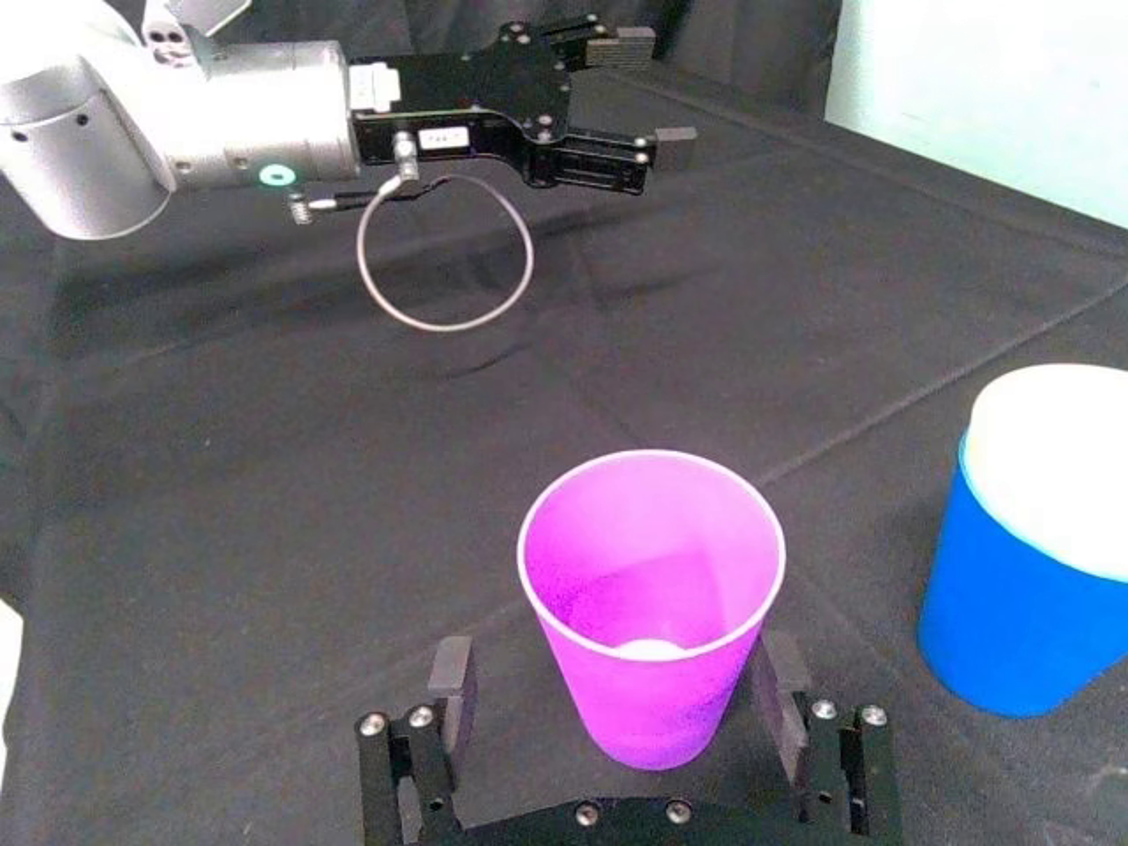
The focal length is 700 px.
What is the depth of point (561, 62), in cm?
31.8
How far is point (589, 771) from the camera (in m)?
0.208
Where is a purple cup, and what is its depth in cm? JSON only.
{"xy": [647, 550], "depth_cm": 21.1}
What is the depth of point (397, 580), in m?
0.265
